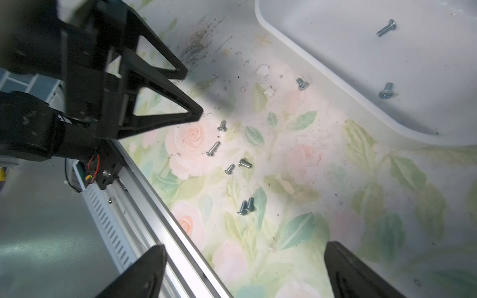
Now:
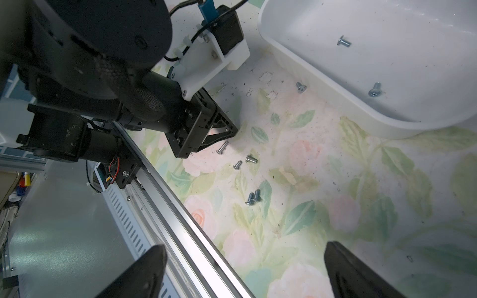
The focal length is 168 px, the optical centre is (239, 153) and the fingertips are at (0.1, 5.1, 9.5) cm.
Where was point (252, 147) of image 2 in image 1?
[246, 149]
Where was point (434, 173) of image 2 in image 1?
[449, 189]
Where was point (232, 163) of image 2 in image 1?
[224, 167]
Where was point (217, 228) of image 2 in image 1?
[206, 238]
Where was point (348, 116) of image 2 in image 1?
[354, 120]
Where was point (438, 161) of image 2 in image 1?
[454, 175]
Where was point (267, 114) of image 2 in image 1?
[264, 113]
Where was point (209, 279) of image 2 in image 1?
[197, 292]
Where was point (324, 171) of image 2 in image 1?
[326, 181]
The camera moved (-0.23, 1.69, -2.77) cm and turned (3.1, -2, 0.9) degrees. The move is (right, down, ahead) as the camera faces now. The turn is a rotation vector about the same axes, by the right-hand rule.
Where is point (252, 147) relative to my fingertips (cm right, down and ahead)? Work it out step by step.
Match in image 1: (246, 149)
Lens distortion: small
Corrected for the turn = (246, 149) rotated by (-3.1, 2, -0.9) degrees = (252, 158)
Disparity in y = 158 − 147 = 11 px
Pixels from centre = 158 − 153 = 5 px
Depth = (focal length × move down − pixels from centre × move ahead) ÷ disparity = (168 × 1.69 − 5 × (-2.77)) ÷ 11 = (283.92 − (-13.85)) ÷ 11 = 297.77 ÷ 11 = 27.1 cm
Right of the camera = (x − centre x) × depth ÷ focal length = (252 − 239) × 27.1 ÷ 168 = 2.1 cm
Down from the camera = (y − centre y) × depth ÷ focal length = (147 − 153) × 27.1 ÷ 168 = -1.0 cm
From the fingertips = (right, down, depth) − fingertips = (2.1, -1.0, 27.1) − (0.1, 5.1, 9.5) = (2.0, -6.1, 17.6) cm
Between the fingers? no
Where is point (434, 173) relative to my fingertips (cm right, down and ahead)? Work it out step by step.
Match in image 1: (449, 189)
Lens distortion: small
Corrected for the turn = (449, 189) rotated by (-3.1, 2, -0.9) degrees = (468, 197)
Disparity in x = 468 − 434 = 34 px
Pixels from centre = 468 − 239 = 229 px
Depth = (focal length × move right − pixels from centre × move ahead) ÷ disparity = (168 × (-0.23) − 229 × (-2.77)) ÷ 34 = (-38.64 − (-634.33)) ÷ 34 = 595.69 ÷ 34 = 17.5 cm
Right of the camera ≈ 20.4 cm
Down from the camera ≈ 1.9 cm
From the fingertips = (right, down, depth) − fingertips = (20.4, 1.9, 17.5) − (0.1, 5.1, 9.5) = (20.3, -3.2, 8.0) cm
Between the fingers? no
